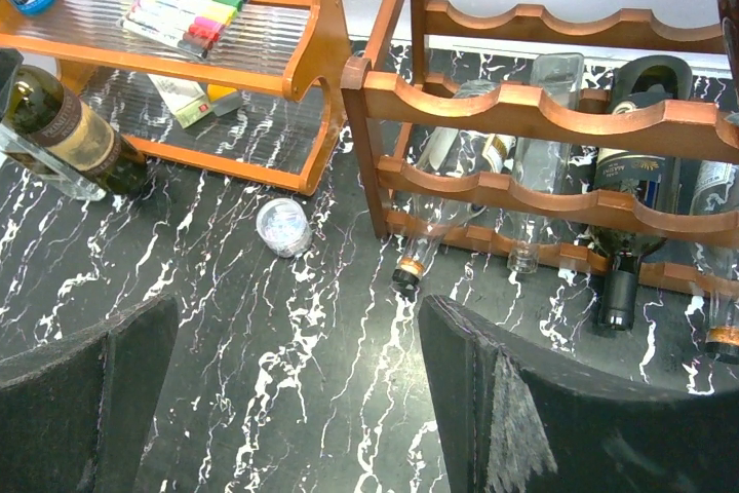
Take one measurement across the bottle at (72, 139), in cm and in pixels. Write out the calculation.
Actual size ≈ 6.6 cm
Endpoints: (60, 158), (91, 111)
Size in pixels = √((91 - 60)² + (158 - 111)²) = 56 px
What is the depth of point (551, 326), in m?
0.475
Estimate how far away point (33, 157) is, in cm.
51.2
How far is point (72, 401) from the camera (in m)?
0.087
